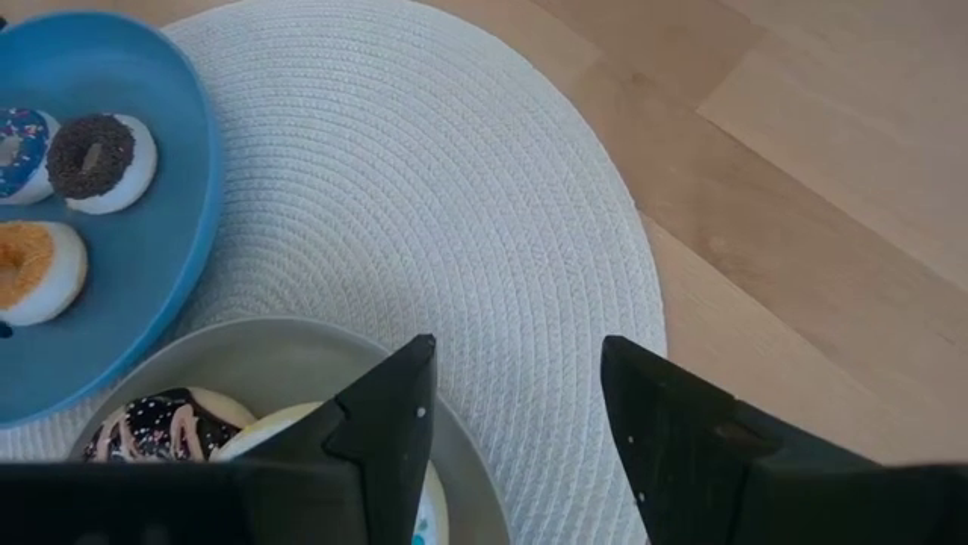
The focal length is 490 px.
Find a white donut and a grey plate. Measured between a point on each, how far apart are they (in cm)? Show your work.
White donut: pixel (41, 247), depth ≈ 21.7 cm
Grey plate: pixel (277, 362), depth ≈ 20.3 cm
Gap across the image ≈ 12.3 cm
Depth gap = 21.7 − 20.3 = 1.4 cm
Distance = √(gap across the image² + depth gap²) = √(12.3² + 1.4²) = 12.4 cm
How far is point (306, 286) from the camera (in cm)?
21.7
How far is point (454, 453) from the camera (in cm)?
17.3
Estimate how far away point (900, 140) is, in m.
0.18
